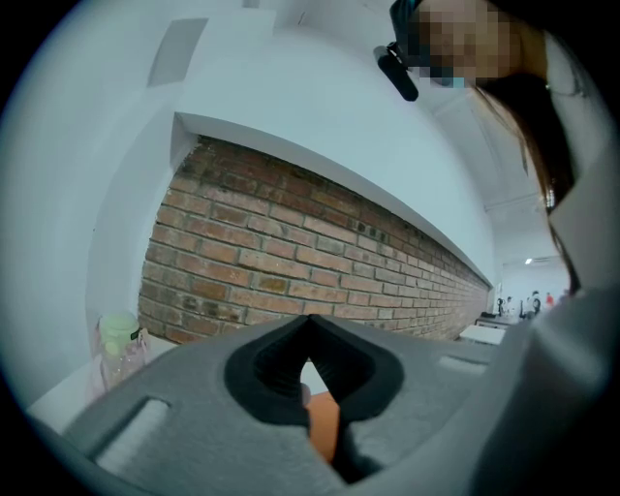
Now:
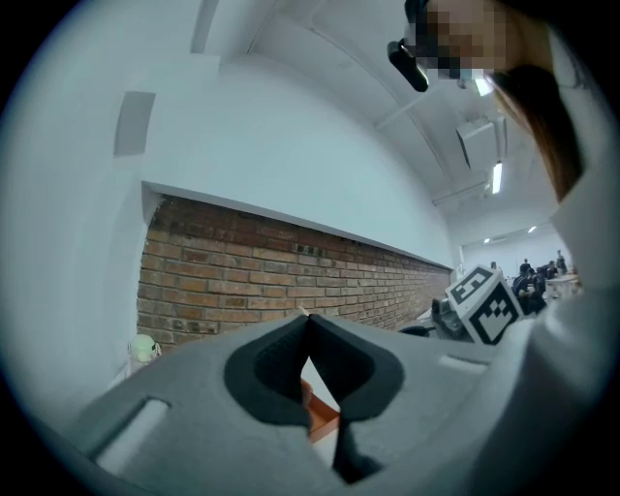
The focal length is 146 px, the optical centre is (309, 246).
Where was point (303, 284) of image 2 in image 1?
[360, 273]
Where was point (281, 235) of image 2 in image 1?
[341, 207]
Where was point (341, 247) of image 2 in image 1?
[404, 236]
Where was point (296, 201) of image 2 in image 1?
[368, 162]
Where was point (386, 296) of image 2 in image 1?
[437, 304]
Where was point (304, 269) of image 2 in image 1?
[363, 255]
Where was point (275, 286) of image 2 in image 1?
[327, 270]
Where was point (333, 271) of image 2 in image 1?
[394, 264]
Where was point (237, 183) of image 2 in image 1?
[298, 126]
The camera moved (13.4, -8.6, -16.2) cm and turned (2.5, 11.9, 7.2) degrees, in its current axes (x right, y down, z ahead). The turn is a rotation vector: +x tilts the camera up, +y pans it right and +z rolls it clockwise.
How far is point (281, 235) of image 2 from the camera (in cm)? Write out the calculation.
In image 1: (341, 207)
Lens distortion: small
Corrected for the turn = (341, 207) rotated by (-2.5, -11.9, -7.2) degrees = (306, 213)
Shift in x = 306 − 281 = 25 px
Pixels from centre = 306 − 309 = -3 px
Depth = (focal length × move right − pixels from centre × move ahead) ÷ shift = (146 × 13.4 − (-3) × (-16.2)) ÷ 25 = (1956.4 − 48.6) ÷ 25 = 1907.8 ÷ 25 = 76.3 cm
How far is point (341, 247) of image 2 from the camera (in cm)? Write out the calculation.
In image 1: (404, 236)
Lens distortion: too large to triangulate
Estimated depth ≈ 97.0 cm
